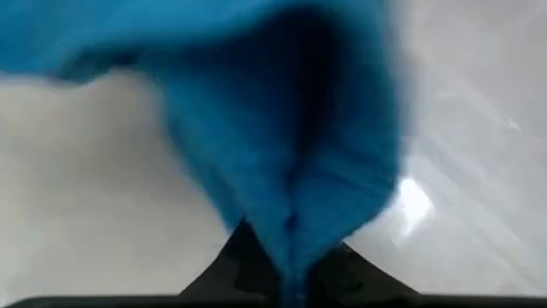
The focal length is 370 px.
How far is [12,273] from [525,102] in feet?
0.67

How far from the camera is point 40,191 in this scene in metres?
0.15

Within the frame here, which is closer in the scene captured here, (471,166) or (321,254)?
(321,254)

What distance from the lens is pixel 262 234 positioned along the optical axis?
0.271 feet

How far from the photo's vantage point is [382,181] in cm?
12.7

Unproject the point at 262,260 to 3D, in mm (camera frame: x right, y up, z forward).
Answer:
(-2, -21, 70)

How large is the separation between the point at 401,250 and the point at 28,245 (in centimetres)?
14.7

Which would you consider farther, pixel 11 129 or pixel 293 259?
pixel 11 129

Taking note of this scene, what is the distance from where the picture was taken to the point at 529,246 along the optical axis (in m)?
0.12

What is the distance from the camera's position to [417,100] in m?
0.14

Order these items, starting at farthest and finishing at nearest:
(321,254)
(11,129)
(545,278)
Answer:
(11,129) → (545,278) → (321,254)

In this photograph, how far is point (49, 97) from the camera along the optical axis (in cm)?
16.6

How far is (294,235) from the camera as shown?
8.6 cm

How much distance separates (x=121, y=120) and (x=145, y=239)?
0.177 ft

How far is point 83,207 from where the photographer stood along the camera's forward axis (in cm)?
14.5

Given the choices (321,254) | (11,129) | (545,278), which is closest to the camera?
(321,254)

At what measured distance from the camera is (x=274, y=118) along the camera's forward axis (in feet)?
0.46

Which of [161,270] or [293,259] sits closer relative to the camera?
[293,259]

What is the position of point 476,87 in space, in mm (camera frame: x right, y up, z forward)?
(70, 23, 132)

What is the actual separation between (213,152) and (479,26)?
0.11 meters

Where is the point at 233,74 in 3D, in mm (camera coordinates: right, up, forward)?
(-16, 31, 145)

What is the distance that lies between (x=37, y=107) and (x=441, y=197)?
0.582ft

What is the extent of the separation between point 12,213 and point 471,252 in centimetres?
17.9
